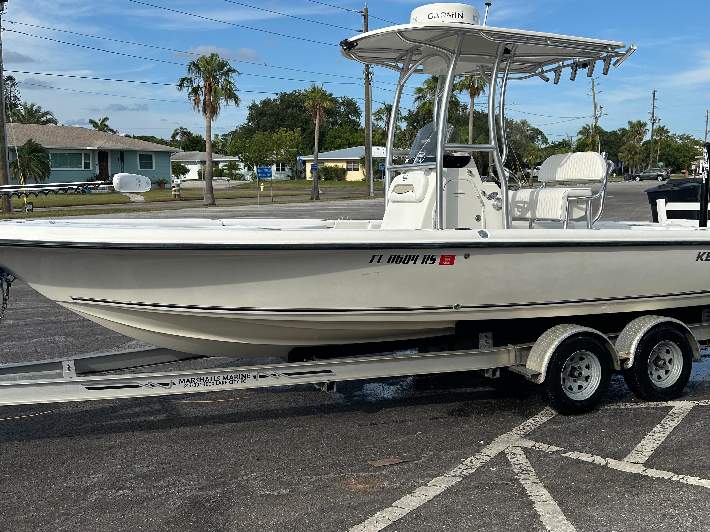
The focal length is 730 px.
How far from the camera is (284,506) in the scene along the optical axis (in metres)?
3.74

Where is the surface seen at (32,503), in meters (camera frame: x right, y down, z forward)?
(-1.61, 1.18, 3.86)

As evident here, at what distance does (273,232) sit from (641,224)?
3.99 metres

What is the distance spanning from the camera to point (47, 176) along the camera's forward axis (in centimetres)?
4080

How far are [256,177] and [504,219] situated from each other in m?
63.2

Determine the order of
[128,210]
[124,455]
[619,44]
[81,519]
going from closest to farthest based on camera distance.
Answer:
[81,519], [124,455], [619,44], [128,210]

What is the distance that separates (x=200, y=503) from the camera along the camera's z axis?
3.79 meters

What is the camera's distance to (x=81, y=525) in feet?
11.8

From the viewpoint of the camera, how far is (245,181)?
77127mm

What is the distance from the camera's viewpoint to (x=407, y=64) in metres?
5.72

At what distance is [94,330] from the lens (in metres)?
7.79

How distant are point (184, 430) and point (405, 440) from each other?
1437 mm

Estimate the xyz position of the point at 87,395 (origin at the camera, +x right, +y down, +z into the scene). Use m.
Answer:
(-1.46, 0.71, 4.18)

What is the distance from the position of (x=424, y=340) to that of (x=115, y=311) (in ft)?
6.62

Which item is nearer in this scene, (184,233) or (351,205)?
(184,233)

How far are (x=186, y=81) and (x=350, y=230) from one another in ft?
122

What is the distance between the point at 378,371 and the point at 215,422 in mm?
1202

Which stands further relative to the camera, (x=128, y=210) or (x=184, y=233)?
(x=128, y=210)

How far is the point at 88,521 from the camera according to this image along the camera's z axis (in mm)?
3647

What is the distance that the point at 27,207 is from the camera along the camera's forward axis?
7.57 m

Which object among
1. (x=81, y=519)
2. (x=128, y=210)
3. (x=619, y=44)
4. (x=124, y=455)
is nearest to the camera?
(x=81, y=519)

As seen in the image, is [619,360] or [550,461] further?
[619,360]

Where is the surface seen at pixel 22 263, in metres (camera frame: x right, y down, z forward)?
(-1.84, -0.02, 4.20)
